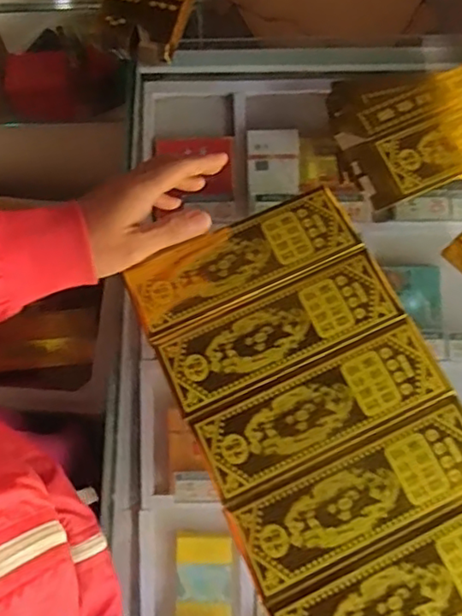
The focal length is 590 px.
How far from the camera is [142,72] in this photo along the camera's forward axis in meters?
0.596

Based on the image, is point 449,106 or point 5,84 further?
point 5,84

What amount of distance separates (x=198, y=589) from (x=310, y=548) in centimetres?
24.2

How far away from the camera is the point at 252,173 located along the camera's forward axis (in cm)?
60.6

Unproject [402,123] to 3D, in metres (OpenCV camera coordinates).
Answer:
(0.159, -0.173, 0.544)

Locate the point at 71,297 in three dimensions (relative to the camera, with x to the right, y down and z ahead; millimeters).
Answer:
(-255, -20, 942)

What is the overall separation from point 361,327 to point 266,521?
16.1cm

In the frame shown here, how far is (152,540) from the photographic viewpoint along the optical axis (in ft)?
2.139

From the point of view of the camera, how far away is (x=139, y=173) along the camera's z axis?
16.27 inches

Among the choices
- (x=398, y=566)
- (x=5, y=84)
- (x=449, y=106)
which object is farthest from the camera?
(x=5, y=84)

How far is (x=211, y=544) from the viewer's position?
2.137ft

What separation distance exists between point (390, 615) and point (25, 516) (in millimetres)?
273

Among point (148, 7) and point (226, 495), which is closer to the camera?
point (226, 495)

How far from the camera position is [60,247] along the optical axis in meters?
0.396

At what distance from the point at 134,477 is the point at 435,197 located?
0.424 meters

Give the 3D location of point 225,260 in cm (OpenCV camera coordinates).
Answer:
(-0.5, -4.3, 50.2)

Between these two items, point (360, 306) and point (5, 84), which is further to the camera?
point (5, 84)

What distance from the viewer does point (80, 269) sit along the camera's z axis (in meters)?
0.405

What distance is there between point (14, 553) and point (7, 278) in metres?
0.170

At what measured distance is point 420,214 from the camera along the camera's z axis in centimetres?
61.6

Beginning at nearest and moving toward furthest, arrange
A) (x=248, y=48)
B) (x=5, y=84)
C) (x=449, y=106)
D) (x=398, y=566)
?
(x=398, y=566), (x=449, y=106), (x=248, y=48), (x=5, y=84)

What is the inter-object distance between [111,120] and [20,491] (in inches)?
26.56

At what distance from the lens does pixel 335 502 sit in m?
0.465
